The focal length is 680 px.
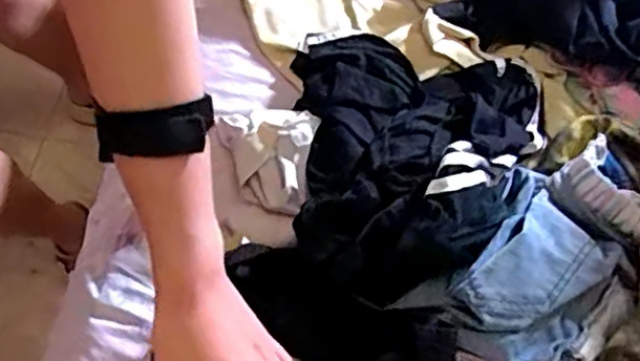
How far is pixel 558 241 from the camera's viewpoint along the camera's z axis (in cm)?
53.7

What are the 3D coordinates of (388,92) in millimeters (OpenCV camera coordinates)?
(65, -83, 642)

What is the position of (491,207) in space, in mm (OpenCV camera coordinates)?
(140, 22, 554)

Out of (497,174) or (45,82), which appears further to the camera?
(45,82)

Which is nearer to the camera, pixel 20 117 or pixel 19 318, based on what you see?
pixel 19 318

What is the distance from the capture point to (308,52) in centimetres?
71.0

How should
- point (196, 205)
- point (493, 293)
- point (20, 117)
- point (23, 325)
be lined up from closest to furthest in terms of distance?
point (196, 205) < point (493, 293) < point (23, 325) < point (20, 117)

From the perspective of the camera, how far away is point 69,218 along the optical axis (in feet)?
3.479

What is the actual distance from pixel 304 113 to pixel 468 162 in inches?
6.89

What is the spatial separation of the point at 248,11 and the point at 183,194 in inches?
16.15

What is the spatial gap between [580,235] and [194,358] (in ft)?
1.077

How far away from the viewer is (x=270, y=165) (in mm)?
635

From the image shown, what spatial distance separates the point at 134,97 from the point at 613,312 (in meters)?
0.409

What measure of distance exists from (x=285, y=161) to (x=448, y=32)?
0.209 m

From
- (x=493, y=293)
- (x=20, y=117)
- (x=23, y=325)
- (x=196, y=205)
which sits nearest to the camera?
(x=196, y=205)

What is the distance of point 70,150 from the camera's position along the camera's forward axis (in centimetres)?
121.0

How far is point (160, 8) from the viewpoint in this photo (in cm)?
34.9

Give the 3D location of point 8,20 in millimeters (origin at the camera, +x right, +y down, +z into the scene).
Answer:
(-392, -202, 857)

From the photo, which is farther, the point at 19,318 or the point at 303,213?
the point at 19,318

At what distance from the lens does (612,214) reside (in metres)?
0.557

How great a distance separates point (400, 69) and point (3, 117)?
839mm

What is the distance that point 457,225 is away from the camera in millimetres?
535

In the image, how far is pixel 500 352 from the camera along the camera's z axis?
519 mm
